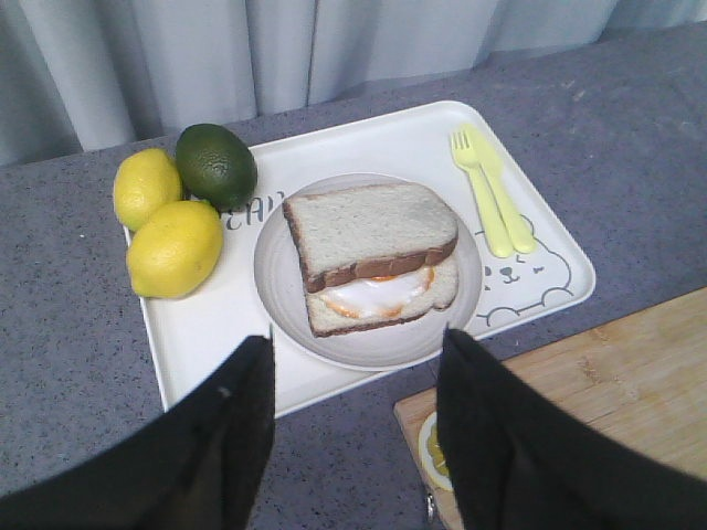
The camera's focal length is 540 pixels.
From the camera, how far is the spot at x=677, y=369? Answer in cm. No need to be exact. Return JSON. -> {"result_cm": 43}
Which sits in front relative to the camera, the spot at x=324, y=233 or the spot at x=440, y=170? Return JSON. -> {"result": "spot at x=324, y=233"}
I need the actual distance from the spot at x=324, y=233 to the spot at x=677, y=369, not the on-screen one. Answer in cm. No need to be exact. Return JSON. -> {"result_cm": 30}
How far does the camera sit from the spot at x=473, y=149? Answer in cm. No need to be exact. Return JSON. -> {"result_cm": 57}
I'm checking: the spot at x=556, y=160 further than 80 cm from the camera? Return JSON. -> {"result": false}
